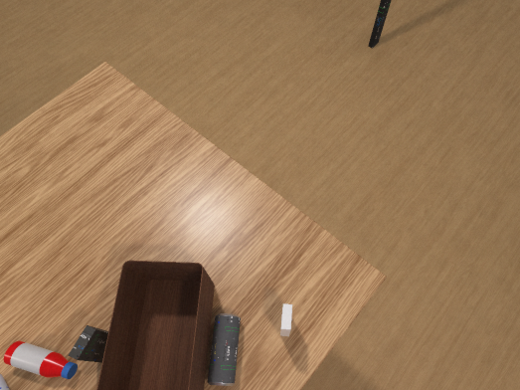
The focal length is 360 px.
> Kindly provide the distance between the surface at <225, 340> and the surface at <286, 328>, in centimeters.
13.6 cm
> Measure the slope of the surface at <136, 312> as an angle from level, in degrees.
89 deg
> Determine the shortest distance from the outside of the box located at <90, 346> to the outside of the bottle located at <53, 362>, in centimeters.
3.3 cm
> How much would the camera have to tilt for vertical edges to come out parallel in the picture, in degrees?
62 deg
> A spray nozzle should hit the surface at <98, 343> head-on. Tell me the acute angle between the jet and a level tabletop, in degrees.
0 deg
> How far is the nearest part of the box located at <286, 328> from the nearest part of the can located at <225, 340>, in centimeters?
8.5 cm
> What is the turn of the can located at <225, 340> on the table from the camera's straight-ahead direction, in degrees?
8 deg
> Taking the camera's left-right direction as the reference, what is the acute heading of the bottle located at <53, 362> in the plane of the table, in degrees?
17 deg
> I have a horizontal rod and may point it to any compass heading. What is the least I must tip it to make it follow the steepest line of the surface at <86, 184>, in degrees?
0 deg
